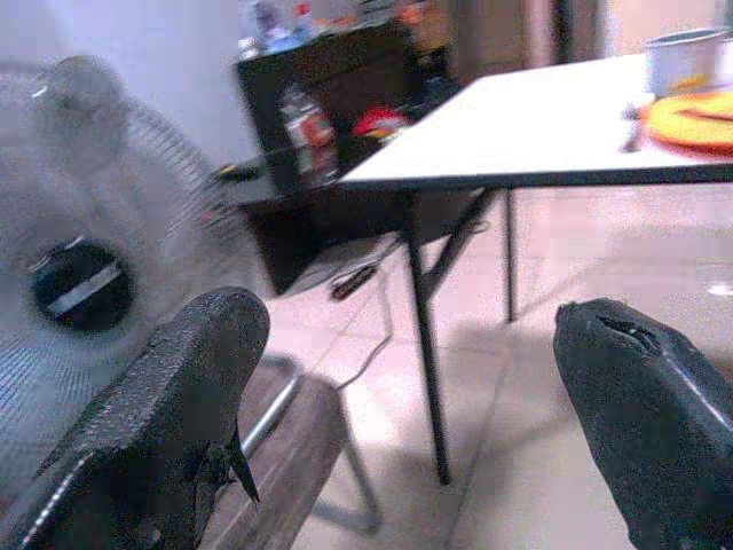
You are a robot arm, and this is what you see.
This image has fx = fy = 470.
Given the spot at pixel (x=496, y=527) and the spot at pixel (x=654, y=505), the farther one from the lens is the spot at pixel (x=496, y=527).
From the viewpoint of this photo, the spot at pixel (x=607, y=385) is 0.080 m away.
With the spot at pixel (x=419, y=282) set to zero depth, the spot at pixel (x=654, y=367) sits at -0.705 m.
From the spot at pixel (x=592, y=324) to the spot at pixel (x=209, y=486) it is 0.070 m.
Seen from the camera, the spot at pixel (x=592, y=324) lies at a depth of 0.085 m.
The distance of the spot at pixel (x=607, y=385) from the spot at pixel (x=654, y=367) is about 0.012 m.
